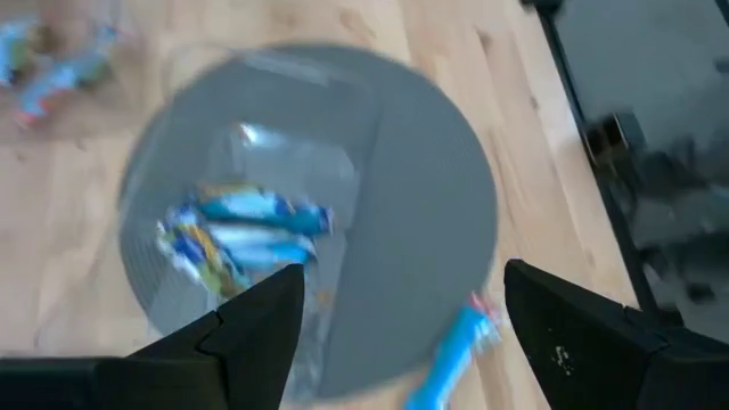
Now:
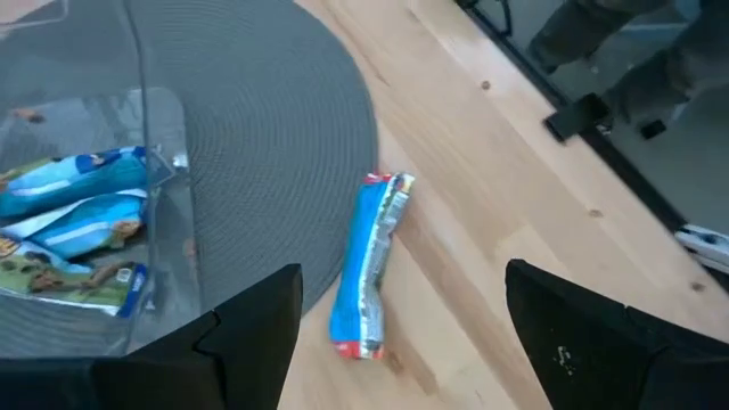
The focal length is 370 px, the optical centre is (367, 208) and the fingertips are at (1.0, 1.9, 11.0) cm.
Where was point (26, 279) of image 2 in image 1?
[220, 285]
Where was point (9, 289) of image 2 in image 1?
[208, 288]
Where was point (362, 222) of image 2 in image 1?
[458, 337]
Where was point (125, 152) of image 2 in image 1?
[312, 211]
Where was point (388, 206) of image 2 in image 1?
[484, 338]
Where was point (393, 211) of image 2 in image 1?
[485, 343]
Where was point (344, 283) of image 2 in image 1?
[427, 383]
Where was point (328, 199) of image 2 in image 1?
[436, 301]
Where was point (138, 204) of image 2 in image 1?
[304, 253]
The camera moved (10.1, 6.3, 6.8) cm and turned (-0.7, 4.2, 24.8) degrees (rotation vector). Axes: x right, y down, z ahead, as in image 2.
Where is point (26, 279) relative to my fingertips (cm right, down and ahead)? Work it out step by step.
Same point in image 1: (220, 285)
Lens distortion: small
Corrected for the turn = (220, 285) rotated by (0.7, -4.2, -24.8) degrees = (236, 344)
Parallax in x = 236 - 26 = 210 px
Pixels from centre = 236 - 367 = -131 px
Depth = (focal length * move right - pixels from centre * move ahead) / parallax = (370 * 10.1 - (-131) * 6.8) / 210 = (3737 - (-890.8)) / 210 = 4627.8 / 210 = 22.0 cm
Right of the camera ≈ -20.5 cm
Down from the camera ≈ 4.3 cm
Offset = (right, down, depth) - fingertips = (-20.5, 4.3, 22.0) - (1.0, 1.9, 11.0) = (-21.5, 2.4, 11.0) cm
Would closing now pinch that exact spot? no
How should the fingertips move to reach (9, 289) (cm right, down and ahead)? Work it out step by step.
Same point in image 1: (208, 288)
Lens distortion: small
Corrected for the turn = (208, 288) rotated by (0.7, -4.2, -24.8) degrees = (226, 353)
Parallax in x = 226 - 9 = 217 px
Pixels from centre = 226 - 367 = -141 px
Depth = (focal length * move right - pixels from centre * move ahead) / parallax = (370 * 10.1 - (-141) * 6.8) / 217 = (3737 - (-958.8)) / 217 = 4695.8 / 217 = 21.6 cm
Right of the camera ≈ -21.2 cm
Down from the camera ≈ 4.8 cm
Offset = (right, down, depth) - fingertips = (-21.2, 4.8, 21.6) - (1.0, 1.9, 11.0) = (-22.2, 2.9, 10.6) cm
Would closing now pinch that exact spot? no
